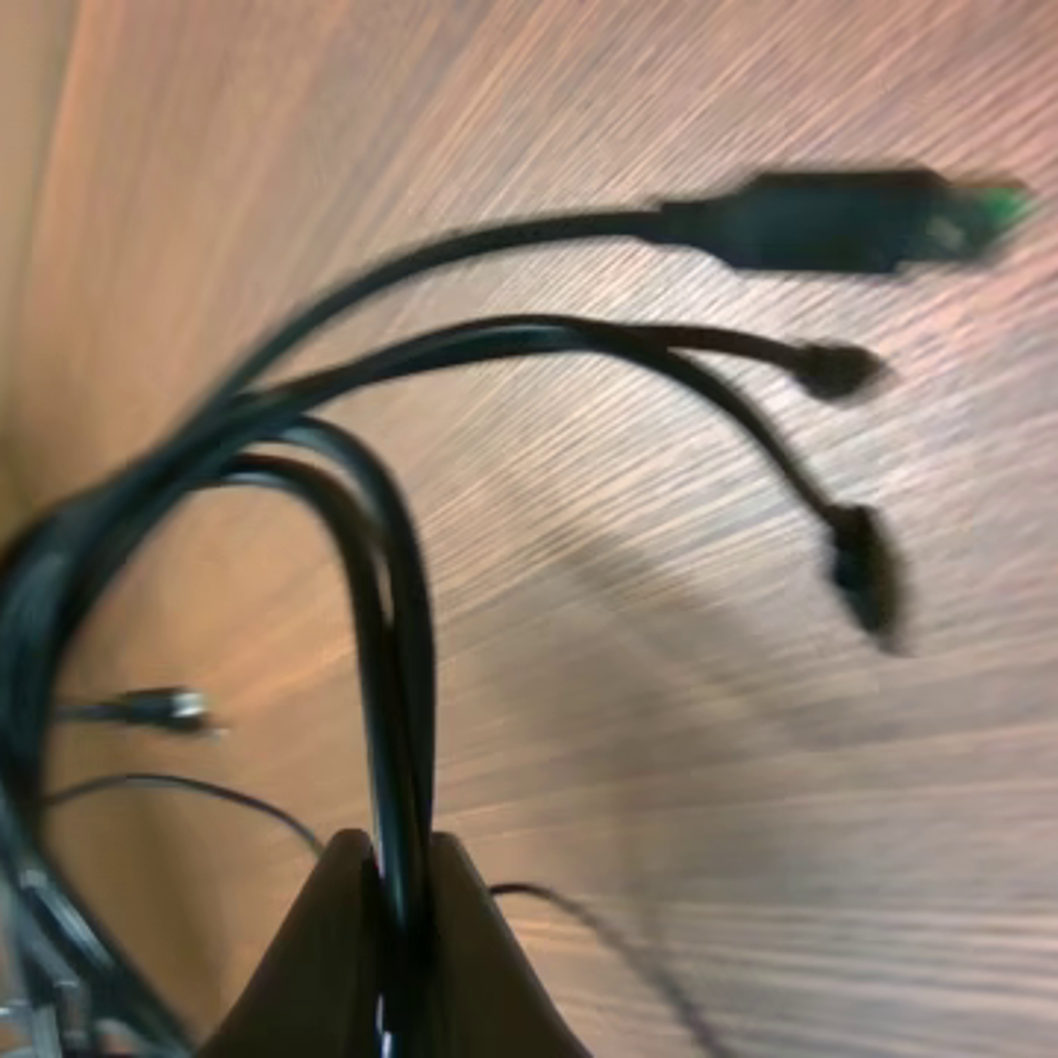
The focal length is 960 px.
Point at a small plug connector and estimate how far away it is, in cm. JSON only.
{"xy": [850, 221], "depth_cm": 21.3}
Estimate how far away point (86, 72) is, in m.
0.533
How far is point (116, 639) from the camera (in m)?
0.839
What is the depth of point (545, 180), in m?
0.283
